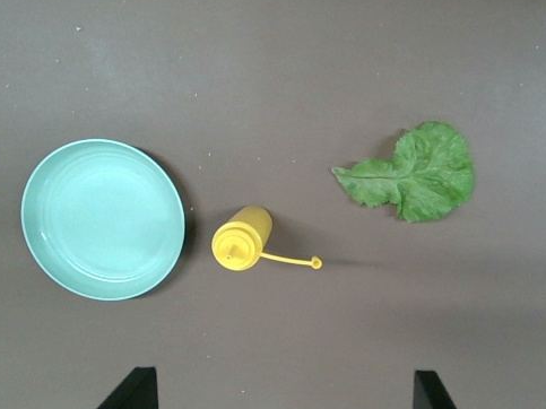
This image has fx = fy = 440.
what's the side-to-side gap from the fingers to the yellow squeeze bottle Left: 0.057 m
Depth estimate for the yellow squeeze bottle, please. Around 0.402 m
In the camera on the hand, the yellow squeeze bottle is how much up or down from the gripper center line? Up: 0.015 m
